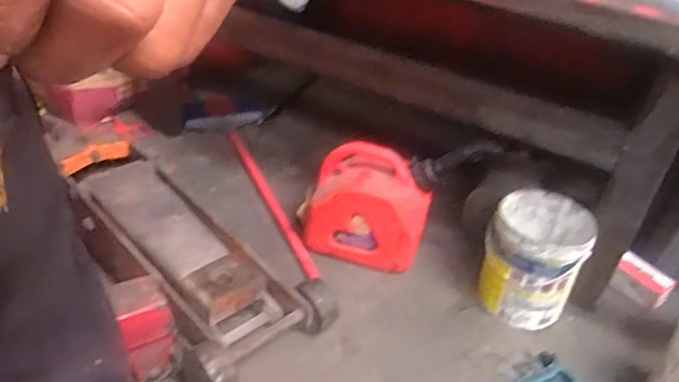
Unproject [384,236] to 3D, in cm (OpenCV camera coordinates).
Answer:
(9.0, 9.1, 122.2)

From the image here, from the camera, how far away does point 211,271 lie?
1070 millimetres

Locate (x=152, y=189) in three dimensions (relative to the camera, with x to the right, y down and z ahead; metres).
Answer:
(-0.369, -0.002, 1.212)

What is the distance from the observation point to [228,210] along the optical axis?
137.1cm

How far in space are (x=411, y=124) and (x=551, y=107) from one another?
86.9cm

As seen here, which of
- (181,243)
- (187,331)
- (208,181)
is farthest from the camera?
(208,181)

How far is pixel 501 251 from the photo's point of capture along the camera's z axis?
1151mm

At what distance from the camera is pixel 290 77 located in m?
1.990

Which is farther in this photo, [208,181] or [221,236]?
[208,181]

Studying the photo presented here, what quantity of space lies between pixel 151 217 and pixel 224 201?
0.854 ft

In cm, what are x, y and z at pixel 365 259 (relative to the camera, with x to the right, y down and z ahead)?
(5.4, 14.1, 126.1)

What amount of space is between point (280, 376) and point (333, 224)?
1.110 feet

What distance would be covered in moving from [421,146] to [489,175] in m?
0.663

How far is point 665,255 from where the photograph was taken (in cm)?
134.2

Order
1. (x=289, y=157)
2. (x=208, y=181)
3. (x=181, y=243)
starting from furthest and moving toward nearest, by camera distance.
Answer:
(x=289, y=157), (x=208, y=181), (x=181, y=243)

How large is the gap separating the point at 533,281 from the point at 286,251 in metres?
0.486

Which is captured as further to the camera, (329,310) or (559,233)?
(559,233)

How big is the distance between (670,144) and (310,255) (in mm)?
683

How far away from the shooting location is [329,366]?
3.447 feet

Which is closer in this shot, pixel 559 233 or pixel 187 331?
pixel 187 331

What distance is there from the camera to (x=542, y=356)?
1.139m

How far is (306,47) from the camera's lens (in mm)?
1302

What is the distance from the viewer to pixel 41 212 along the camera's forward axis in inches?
23.26
